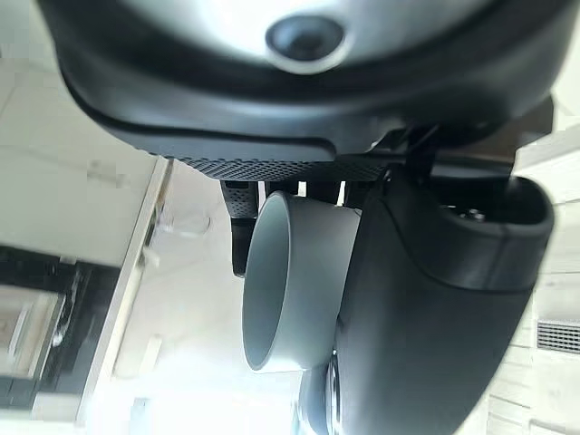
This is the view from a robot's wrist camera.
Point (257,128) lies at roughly 5.6 cm from the camera.
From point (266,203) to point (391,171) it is 7.7 cm.
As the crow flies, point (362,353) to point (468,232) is 3.9 cm.
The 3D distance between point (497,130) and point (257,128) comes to 4.8 cm.
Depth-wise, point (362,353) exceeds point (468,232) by 2.1 cm.
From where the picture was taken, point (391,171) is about 6.4 cm away.
